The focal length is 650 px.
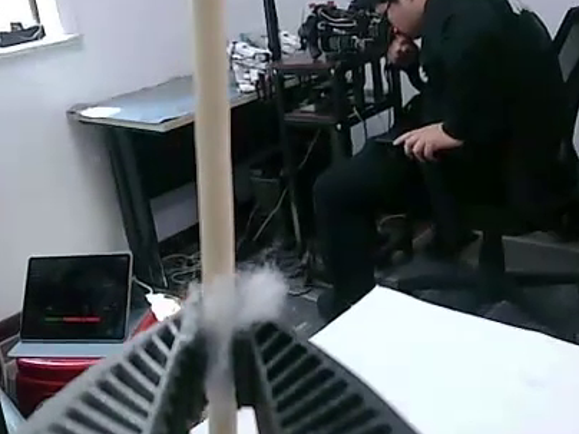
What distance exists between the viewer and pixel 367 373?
2.204ft

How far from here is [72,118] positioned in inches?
85.28

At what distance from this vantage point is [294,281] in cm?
219.7

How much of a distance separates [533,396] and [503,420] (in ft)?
0.148

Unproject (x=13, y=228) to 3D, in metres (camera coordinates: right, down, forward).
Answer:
(-0.914, 0.039, 2.097)

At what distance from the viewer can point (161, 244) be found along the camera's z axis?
2387 mm

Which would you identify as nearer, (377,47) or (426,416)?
(426,416)

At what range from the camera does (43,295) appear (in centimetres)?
131.1

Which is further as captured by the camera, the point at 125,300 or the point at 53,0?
the point at 53,0

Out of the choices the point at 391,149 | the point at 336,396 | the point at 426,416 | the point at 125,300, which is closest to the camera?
the point at 336,396

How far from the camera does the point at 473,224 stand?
176.8cm

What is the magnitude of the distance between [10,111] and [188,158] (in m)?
0.619

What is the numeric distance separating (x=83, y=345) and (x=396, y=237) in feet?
3.939

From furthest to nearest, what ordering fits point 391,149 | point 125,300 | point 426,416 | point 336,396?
point 391,149 → point 125,300 → point 426,416 → point 336,396

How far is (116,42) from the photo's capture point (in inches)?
88.11

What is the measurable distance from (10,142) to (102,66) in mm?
420

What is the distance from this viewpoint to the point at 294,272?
2.246 m

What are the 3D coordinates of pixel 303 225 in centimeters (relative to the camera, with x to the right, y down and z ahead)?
(4.8, 3.0, 231.1)

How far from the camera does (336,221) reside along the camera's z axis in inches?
73.06

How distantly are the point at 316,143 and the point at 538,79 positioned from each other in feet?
2.648

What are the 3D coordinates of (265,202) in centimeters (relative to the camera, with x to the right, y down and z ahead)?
(-8.9, -5.4, 243.8)

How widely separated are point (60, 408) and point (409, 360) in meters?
0.617
